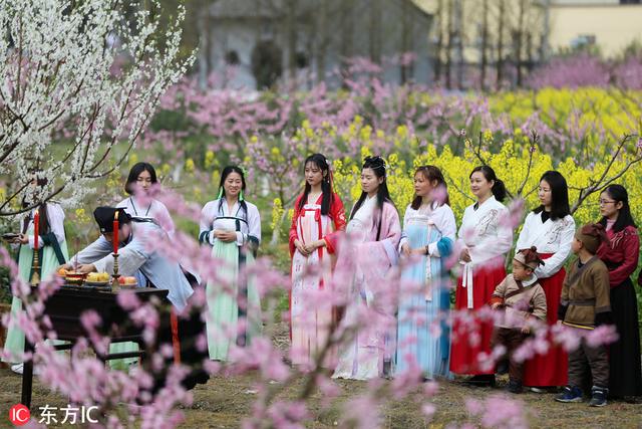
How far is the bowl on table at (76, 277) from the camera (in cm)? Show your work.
Endpoints: (64, 277), (85, 279)
True size ~ 12.6 cm
Size in pixels = sqrt((85 - 64)**2 + (279 - 277)**2) = 21 px
Focal length ~ 2080 px
Distance = focal length * true size / size in pixels = 2080 * 12.6 / 21 = 1248.0 cm
